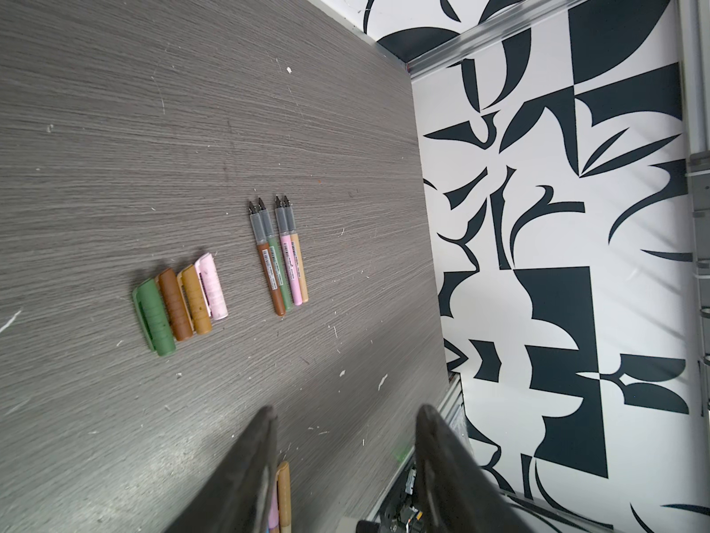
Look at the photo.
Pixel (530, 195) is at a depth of 0.644 metres.
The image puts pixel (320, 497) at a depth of 0.383 metres.
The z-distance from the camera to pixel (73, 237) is 0.202 metres.
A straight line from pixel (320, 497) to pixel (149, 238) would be 0.349 metres long.
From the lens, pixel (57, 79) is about 0.197 metres away.
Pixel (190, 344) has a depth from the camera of 0.265 metres.
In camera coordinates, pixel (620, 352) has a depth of 0.608 metres.
